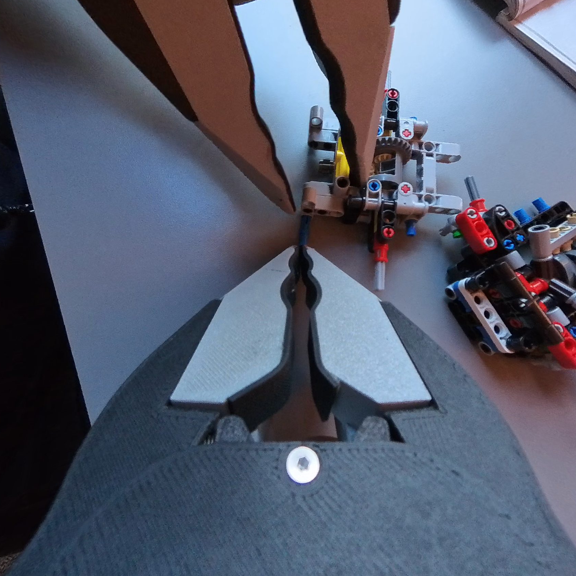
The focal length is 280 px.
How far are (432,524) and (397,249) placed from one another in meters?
0.132

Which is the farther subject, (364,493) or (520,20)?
(520,20)

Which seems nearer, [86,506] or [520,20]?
[86,506]

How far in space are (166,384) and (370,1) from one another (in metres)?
0.128

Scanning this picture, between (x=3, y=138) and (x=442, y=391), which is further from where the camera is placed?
(x=3, y=138)

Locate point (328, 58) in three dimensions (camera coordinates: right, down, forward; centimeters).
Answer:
(1.5, -8.4, 9.6)

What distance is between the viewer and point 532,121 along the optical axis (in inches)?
6.77

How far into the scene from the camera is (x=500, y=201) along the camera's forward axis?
0.528 ft

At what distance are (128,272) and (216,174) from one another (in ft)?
0.243

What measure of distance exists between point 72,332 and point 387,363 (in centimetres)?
15.2

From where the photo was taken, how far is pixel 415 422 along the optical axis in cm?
6.1

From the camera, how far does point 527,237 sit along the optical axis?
0.424 ft

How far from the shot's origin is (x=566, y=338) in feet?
0.388

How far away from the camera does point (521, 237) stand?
129mm

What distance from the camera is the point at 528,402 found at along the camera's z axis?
5.47 inches

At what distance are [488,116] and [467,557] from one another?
0.230 m

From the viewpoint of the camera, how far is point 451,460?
0.054 metres

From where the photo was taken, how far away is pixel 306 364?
142 millimetres

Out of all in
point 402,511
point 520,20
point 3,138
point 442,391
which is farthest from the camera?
point 3,138

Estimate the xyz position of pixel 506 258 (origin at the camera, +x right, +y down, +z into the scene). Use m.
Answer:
(0.108, -0.015, 0.129)

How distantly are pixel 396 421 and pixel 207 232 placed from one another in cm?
13.2

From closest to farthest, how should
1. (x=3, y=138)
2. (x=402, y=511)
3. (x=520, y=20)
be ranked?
1. (x=402, y=511)
2. (x=520, y=20)
3. (x=3, y=138)

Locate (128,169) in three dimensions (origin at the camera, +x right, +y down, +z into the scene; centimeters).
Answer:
(-9.2, -7.0, 16.3)
